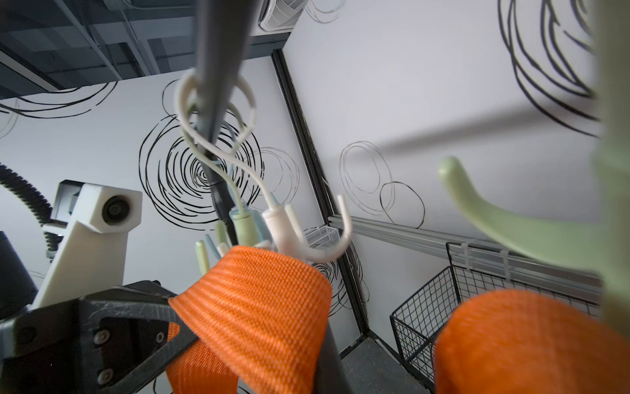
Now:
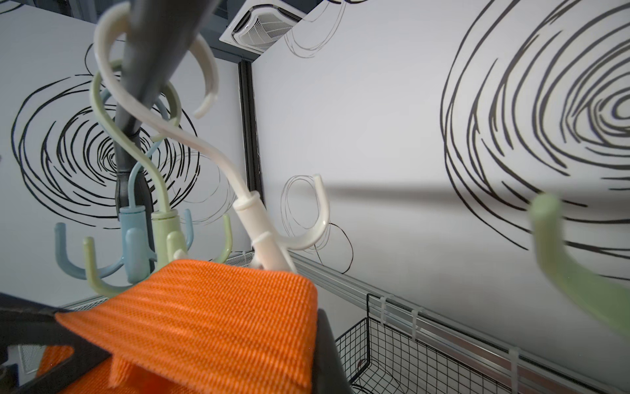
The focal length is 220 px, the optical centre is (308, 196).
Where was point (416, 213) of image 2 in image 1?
[488, 146]
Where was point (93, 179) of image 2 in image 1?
[193, 195]
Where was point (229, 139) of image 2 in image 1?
[281, 129]
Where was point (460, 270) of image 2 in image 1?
[558, 196]
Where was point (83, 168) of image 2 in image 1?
[185, 189]
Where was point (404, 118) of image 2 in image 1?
[453, 44]
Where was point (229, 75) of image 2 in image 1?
[265, 69]
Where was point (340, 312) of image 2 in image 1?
[421, 266]
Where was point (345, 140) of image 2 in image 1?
[390, 92]
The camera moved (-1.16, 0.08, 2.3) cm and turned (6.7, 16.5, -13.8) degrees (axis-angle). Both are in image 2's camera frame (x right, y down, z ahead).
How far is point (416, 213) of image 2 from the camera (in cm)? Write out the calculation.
Match in image 1: (488, 146)
Lens distortion: small
Corrected for the turn = (488, 146) rotated by (-6.7, -16.5, 13.8) degrees = (402, 208)
Shift in x = 402 - 416 = -14 px
Pixels from centre = 402 - 308 = 94 px
Depth = (focal length × move right - pixels from centre × move ahead) / shift = (220 × (-1.16) - 94 × 2.3) / (-14) = (-255.2 - 216.2) / (-14) = -471.4 / (-14) = 33.7 cm
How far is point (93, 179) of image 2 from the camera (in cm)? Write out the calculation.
Match in image 1: (193, 195)
Lens distortion: small
Corrected for the turn = (193, 195) rotated by (-6.7, -16.5, 13.8) degrees = (97, 181)
Shift in x = 97 - 93 = 4 px, too small to triangulate
Estimated depth ≈ 47.0 cm
